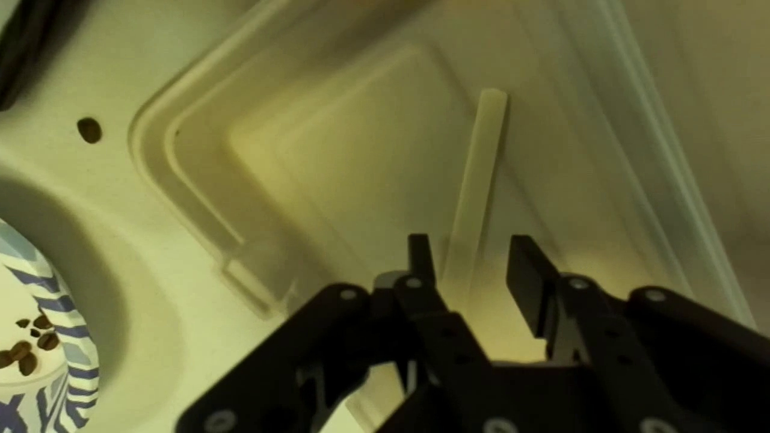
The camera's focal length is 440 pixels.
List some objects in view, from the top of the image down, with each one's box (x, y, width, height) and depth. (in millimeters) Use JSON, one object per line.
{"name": "black plastic object", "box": [0, 0, 79, 111], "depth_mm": 142}
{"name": "clear plastic container", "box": [131, 0, 621, 360], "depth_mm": 180}
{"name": "white stick", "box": [439, 89, 69, 221], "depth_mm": 187}
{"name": "brown coffee bean", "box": [76, 117, 26, 27], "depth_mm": 179}
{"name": "patterned paper bowl", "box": [0, 220, 99, 213], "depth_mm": 203}
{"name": "brown coffee bean", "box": [37, 333, 23, 18], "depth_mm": 214}
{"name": "brown coffee bean", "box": [10, 340, 22, 21], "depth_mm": 214}
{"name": "brown coffee bean", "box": [19, 353, 19, 23], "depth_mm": 219}

